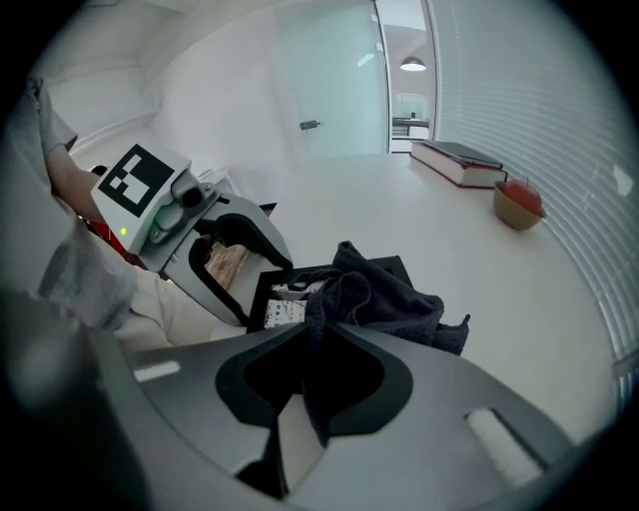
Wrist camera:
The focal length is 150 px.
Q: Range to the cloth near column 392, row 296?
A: 11.6 centimeters
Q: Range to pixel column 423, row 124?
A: 140.2 centimeters
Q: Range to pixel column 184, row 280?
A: 10.7 centimeters
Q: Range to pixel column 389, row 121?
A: 126.4 centimeters
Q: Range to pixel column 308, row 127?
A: 136.5 centimeters
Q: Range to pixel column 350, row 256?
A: 13.1 centimeters
